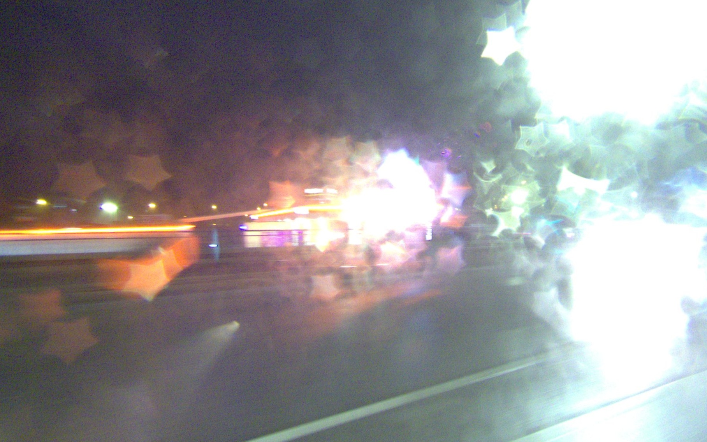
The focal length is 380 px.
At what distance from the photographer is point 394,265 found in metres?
11.5

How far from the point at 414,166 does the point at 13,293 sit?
10.9 metres

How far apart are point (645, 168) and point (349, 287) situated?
74.3 feet

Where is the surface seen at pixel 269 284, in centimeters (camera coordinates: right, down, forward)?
(-179, 132, 820)

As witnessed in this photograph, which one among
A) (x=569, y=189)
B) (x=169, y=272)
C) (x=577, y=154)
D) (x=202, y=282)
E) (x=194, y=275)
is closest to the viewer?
(x=202, y=282)

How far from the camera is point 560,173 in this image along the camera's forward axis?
22377 mm

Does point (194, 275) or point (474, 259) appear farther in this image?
point (474, 259)

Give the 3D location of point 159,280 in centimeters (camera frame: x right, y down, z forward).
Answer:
(-428, 125, 852)

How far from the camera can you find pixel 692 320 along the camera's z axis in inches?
246

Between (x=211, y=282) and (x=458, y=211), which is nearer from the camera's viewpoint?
(x=211, y=282)

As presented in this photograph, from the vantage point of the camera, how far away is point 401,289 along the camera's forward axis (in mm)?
8248

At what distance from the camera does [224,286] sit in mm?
7705

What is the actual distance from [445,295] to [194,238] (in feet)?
29.6

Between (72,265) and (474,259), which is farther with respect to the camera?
(474,259)

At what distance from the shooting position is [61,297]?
632 cm

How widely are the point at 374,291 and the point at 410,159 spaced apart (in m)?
5.45

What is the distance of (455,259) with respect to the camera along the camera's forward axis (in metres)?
12.9

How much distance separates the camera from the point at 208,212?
35.6 m

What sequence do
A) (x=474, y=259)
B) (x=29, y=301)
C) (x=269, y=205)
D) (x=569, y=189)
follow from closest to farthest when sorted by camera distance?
(x=29, y=301)
(x=474, y=259)
(x=569, y=189)
(x=269, y=205)

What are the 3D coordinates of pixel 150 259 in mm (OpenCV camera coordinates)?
(-3864, 700, 7361)

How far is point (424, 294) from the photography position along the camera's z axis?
7.67 m

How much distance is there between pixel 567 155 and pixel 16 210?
120ft

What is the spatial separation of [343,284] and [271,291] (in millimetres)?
1682
